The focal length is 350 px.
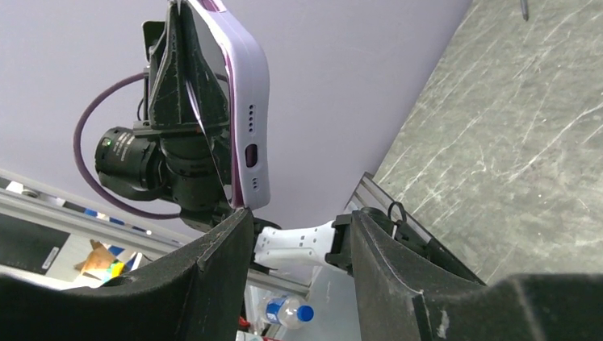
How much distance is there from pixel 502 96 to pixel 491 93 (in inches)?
0.92

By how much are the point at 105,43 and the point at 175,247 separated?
0.394m

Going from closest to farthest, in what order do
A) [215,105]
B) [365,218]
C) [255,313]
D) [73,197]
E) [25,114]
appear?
1. [365,218]
2. [215,105]
3. [25,114]
4. [73,197]
5. [255,313]

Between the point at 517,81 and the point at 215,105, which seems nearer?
the point at 215,105

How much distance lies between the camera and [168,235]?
28.57 inches

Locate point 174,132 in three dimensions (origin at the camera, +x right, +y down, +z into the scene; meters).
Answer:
(-0.092, -0.028, 0.258)

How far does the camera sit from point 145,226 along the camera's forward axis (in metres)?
0.723

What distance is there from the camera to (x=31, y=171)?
67.9 cm

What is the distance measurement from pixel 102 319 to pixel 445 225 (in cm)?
50.5

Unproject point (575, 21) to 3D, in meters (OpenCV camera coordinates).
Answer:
(0.347, -0.189, 0.428)

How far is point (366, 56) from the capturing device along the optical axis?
678 mm

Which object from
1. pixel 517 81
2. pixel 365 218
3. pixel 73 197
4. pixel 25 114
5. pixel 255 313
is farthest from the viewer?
pixel 255 313

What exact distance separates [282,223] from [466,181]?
0.413 meters

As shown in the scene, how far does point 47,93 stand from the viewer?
24.98 inches

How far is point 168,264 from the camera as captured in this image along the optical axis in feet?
0.289

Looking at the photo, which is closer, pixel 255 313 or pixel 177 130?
pixel 177 130

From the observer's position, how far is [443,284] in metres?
0.070

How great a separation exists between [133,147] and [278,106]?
1.269 ft

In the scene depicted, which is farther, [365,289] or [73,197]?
[73,197]

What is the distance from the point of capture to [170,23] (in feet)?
0.671

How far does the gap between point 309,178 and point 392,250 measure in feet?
2.148

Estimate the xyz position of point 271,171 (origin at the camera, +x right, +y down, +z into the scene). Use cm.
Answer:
(-6.2, 0.2, 73.4)

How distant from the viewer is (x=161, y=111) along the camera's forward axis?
0.240 metres
